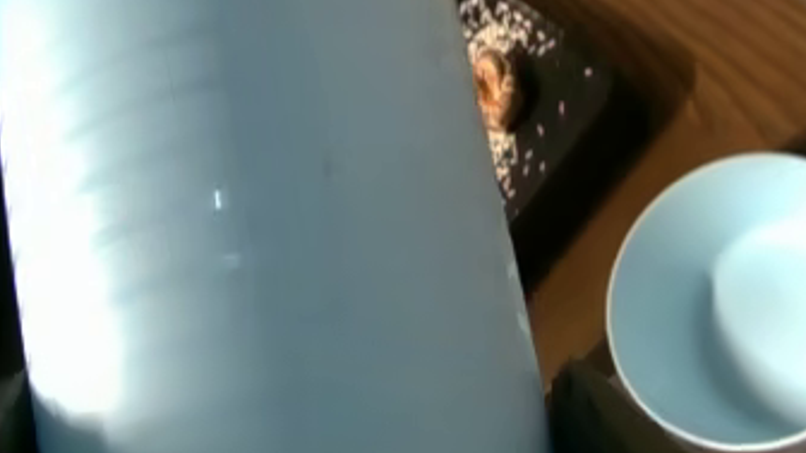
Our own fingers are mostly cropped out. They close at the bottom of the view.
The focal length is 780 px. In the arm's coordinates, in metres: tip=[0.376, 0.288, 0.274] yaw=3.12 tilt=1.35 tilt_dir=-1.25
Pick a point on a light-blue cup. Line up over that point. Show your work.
Light-blue cup: at (764, 296)
Spot straight below the gripper: (310, 434)
Gap right in the picture ≈ -0.055 m, ignoring height (the point only appears right of the landing spot because of the viewpoint)
Gap up in the picture ≈ 0.143 m
Picture right, in the arm's axes = (cos(yaw), sin(yaw)) = (cos(3.12), sin(3.12)) = (-1.000, 0.022)
Picture up, in the arm's axes = (-sin(yaw), cos(yaw)) = (-0.022, -1.000)
Move = gap right × picture right + gap up × picture up = -0.055 × (-1.000, 0.022) + 0.143 × (-0.022, -1.000) = (0.052, -0.144) m
Goal = tip + move = (0.376, 0.288) + (0.052, -0.144) = (0.428, 0.144) m
Length of the move = √(0.052² + (-0.144)²) = 0.153 m
Already lined up (within 0.02 m)? 0.153 ≥ 0.02, so no
